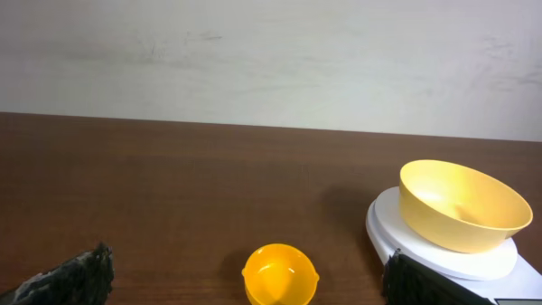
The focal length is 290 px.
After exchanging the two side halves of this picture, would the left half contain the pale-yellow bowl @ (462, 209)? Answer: Yes
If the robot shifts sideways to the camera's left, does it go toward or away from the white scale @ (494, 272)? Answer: Away from
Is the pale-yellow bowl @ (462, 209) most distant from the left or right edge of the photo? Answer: Left
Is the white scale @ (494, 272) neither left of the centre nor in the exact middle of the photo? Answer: Yes
